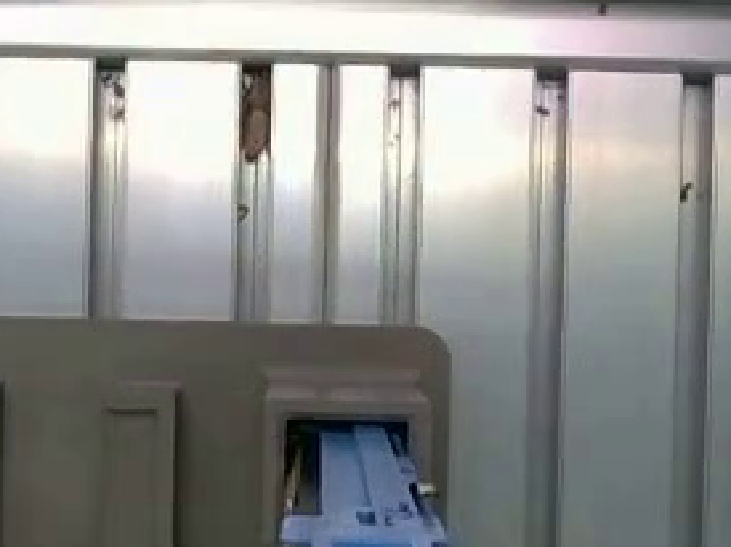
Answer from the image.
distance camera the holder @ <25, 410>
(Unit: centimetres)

27.3 centimetres

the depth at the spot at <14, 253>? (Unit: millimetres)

281 millimetres

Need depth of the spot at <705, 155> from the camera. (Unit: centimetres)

29.2 centimetres

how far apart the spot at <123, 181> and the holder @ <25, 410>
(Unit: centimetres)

6.6 centimetres

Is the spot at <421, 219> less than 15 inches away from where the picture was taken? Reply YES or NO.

YES

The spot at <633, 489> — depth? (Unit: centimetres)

29.0 centimetres

